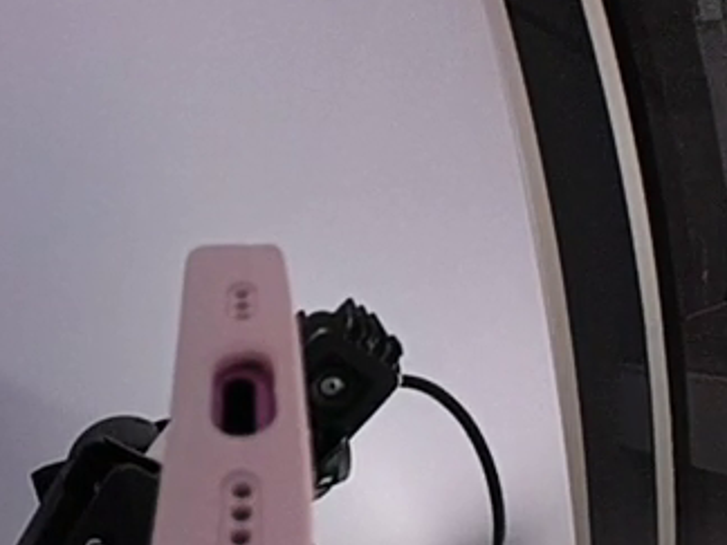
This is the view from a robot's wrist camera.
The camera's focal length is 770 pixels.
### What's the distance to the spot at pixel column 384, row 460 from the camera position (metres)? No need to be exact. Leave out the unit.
0.90

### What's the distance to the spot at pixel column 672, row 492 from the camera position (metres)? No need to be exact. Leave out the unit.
2.26

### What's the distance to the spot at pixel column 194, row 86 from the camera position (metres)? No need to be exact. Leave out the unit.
0.80

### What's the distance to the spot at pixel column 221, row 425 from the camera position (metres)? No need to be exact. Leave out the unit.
0.08

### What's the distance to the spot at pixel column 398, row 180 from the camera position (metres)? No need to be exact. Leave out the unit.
0.91

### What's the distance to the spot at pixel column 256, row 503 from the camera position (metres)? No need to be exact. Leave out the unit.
0.07

